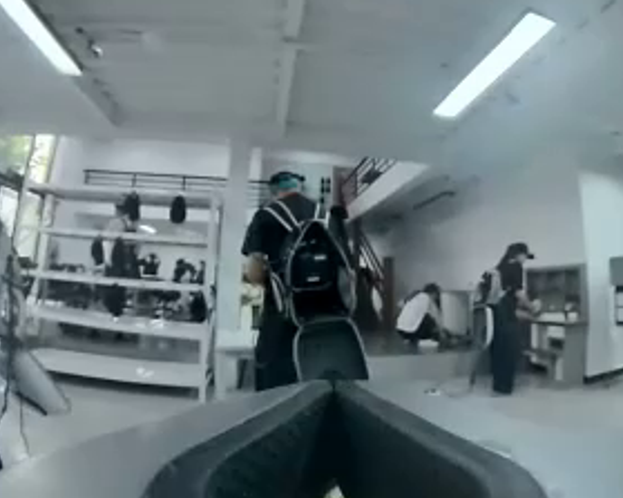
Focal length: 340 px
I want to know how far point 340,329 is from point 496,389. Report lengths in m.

2.63 m

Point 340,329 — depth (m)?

1.35 m

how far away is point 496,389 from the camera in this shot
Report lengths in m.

3.01 m

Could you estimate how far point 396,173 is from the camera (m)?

5.04 m

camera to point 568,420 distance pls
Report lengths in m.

2.10 m

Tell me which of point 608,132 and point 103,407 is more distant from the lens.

point 608,132

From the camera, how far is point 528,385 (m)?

3.07 m

